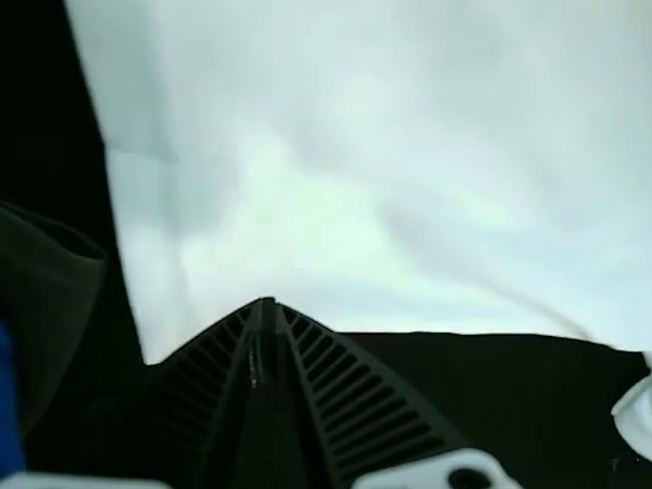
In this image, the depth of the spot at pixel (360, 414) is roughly 9.2 cm.
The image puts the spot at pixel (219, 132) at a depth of 16.1 cm.
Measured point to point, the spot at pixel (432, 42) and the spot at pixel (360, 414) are 11.1 cm apart.
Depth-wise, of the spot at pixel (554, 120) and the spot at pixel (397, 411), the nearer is the spot at pixel (397, 411).
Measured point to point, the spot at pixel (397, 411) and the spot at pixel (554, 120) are 11.8 cm apart.
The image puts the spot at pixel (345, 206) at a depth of 17.7 cm.
